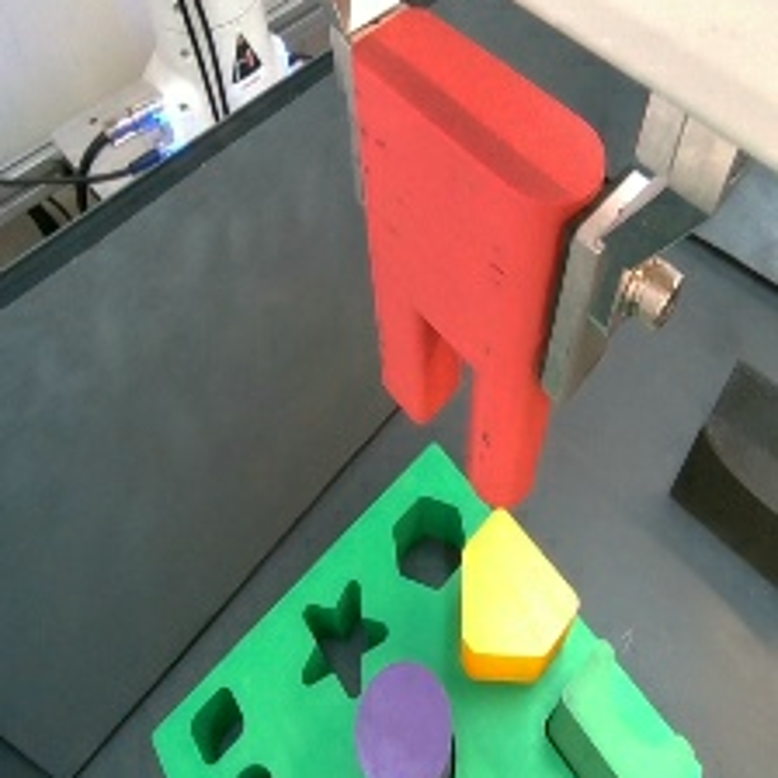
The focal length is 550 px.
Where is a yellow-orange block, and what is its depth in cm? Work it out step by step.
Pixel: (515, 609)
Edges: (463, 597), (574, 597)
Span in the image = 574 - 463 = 111 px
Physical span ≈ 6.2 cm
Depth = focal length × physical span / span in the image = 550 × 6.2 / 111 = 30.7 cm
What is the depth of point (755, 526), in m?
0.39
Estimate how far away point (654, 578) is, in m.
0.41
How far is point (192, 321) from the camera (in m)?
0.39
